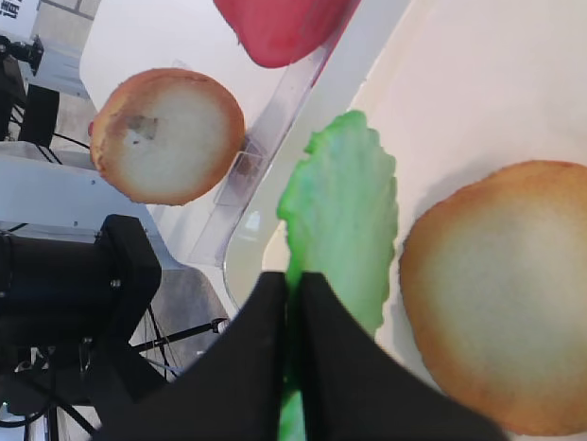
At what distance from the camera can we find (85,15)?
2395 mm

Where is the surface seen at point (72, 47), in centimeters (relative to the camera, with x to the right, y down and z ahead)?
(-51.9, -40.5, 108.2)

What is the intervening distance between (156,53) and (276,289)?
409mm

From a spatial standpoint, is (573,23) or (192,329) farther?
(192,329)

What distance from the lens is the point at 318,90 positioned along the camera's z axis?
0.250 meters

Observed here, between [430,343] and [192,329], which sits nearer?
[430,343]

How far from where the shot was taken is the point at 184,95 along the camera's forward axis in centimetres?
27.5

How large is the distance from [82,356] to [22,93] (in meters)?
0.760

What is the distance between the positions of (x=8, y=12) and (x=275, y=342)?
2531 mm

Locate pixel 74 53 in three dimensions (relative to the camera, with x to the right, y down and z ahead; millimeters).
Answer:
(-505, -385, 1062)

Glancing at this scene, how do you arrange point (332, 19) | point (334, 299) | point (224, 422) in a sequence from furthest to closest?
point (332, 19), point (334, 299), point (224, 422)

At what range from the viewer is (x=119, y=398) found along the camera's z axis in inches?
16.30

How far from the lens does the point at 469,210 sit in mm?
191

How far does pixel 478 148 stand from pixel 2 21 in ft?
8.038

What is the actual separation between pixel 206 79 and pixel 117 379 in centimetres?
28.7

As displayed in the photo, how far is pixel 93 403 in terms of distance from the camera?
44.2cm

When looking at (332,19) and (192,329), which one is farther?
(192,329)

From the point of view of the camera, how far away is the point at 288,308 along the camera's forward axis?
0.113 metres

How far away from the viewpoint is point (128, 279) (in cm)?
41.2

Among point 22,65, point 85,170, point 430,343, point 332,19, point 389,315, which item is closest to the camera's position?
point 430,343

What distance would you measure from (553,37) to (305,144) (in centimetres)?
12.9

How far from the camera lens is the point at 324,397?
66 mm

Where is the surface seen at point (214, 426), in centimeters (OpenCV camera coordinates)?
(-1.0, 2.5, 5.7)
